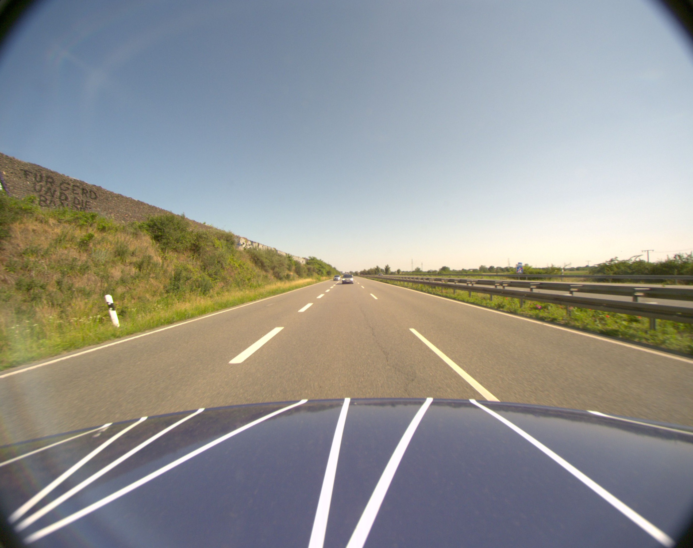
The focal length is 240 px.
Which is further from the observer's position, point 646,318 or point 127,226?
point 127,226

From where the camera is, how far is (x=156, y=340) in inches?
275

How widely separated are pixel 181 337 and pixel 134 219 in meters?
15.4

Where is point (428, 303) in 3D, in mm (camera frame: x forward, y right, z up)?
(11932, 3941, -1288)

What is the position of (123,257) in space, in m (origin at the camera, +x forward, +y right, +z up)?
(12.79, -11.79, 1.01)

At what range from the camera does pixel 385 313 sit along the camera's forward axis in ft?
31.3

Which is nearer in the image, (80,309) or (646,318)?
(646,318)

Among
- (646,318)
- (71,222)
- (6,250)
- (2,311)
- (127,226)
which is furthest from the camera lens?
(127,226)

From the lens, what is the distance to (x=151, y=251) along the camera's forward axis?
15442 mm

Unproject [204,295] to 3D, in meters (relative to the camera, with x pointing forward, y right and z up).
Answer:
(16.63, -9.81, -1.27)

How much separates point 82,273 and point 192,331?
6.69m

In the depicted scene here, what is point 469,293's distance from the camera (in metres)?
13.3

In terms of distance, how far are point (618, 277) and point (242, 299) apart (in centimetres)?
3600

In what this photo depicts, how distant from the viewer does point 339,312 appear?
10543mm

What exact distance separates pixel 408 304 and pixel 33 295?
14018 mm

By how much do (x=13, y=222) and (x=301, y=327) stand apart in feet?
36.8

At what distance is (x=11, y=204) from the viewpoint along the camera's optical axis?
9618 millimetres

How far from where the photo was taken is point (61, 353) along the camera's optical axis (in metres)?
5.57

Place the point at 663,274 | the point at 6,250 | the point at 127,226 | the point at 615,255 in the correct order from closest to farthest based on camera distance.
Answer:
the point at 6,250 → the point at 127,226 → the point at 663,274 → the point at 615,255

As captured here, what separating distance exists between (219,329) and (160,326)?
6.79ft

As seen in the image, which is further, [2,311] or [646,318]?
[2,311]

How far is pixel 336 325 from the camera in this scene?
799cm

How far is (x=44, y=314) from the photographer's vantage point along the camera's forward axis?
26.5 feet
